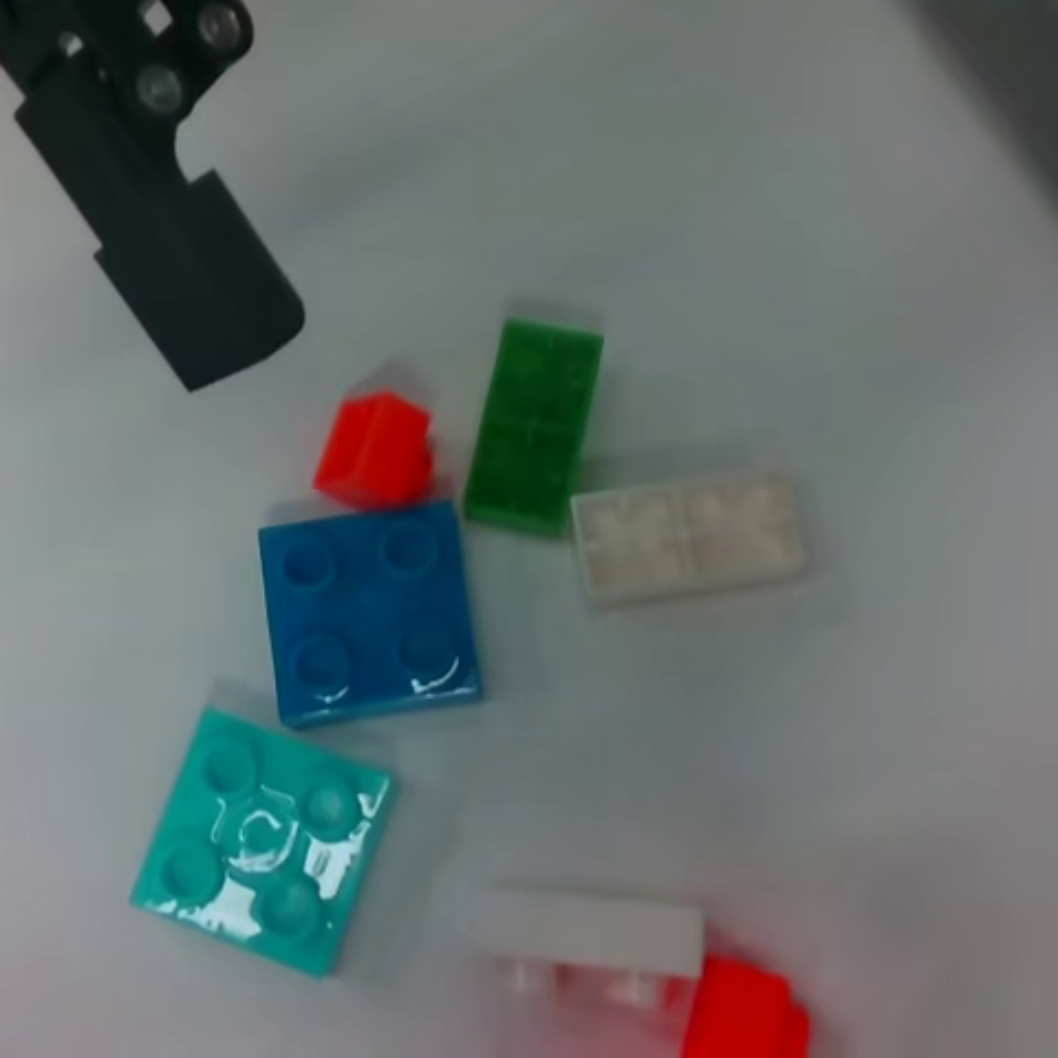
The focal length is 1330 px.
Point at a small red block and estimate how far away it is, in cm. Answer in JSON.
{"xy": [375, 448], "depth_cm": 20.6}
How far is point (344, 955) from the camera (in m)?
0.199
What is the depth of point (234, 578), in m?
0.216
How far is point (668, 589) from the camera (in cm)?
20.2
